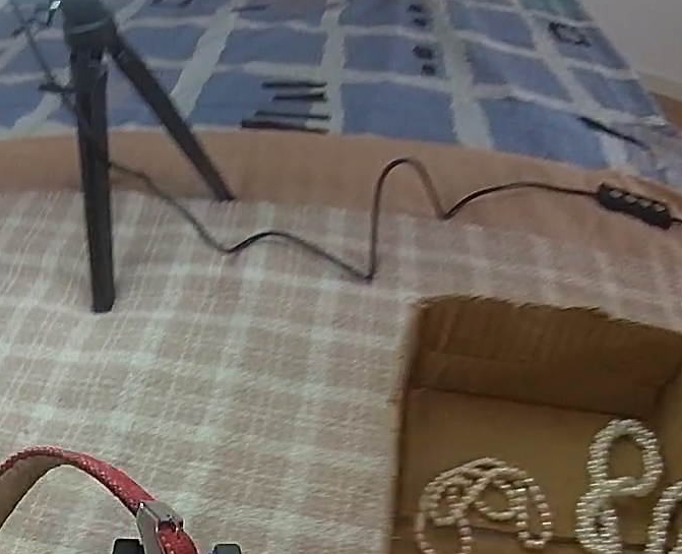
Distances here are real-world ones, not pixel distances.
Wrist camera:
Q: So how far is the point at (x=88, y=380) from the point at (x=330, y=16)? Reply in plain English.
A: distance from the point at (x=88, y=380) to the point at (x=330, y=16) is roughly 0.651 metres
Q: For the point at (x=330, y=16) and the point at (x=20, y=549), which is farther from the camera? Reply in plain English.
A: Seen from the camera, of the point at (x=330, y=16) and the point at (x=20, y=549) the further one is the point at (x=330, y=16).
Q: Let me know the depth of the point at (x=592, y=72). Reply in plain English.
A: The estimated depth of the point at (x=592, y=72) from the camera is 0.753 metres.
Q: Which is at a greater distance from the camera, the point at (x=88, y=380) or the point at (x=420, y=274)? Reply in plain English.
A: Seen from the camera, of the point at (x=88, y=380) and the point at (x=420, y=274) the further one is the point at (x=420, y=274).
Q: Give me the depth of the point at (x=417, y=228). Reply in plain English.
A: The camera sees the point at (x=417, y=228) at a depth of 0.438 metres.
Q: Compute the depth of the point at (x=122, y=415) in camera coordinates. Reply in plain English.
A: From where the picture was taken, the point at (x=122, y=415) is about 0.309 metres away.
